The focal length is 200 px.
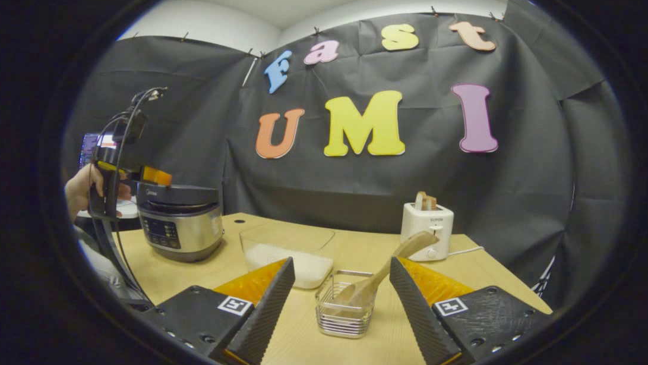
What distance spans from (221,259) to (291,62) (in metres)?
1.28

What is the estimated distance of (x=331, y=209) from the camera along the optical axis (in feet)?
2.72

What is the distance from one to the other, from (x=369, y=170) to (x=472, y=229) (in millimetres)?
502

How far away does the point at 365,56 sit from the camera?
74.5cm

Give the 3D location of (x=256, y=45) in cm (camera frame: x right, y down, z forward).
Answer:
(-92.3, -189.3, 162.9)

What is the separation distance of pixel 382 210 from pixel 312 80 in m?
0.85

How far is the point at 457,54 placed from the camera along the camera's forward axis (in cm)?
48.8

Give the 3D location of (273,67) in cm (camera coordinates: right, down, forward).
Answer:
(-39.6, -92.7, 109.4)

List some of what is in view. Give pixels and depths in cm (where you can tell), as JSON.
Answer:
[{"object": "wooden spoon", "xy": [379, 276]}, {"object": "wire chopstick holder", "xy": [343, 308]}, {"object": "rice container", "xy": [288, 252], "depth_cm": 34.1}]

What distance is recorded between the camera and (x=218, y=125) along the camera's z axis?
113.9 cm

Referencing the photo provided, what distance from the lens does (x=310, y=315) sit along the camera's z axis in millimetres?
258

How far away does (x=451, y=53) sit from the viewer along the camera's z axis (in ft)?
1.66

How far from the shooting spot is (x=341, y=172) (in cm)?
79.6

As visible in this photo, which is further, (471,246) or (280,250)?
(471,246)

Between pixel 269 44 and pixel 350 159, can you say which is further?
pixel 269 44

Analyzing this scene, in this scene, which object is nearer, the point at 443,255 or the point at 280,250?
the point at 280,250

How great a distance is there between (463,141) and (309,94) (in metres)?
0.79

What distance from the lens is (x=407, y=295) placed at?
0.09 meters
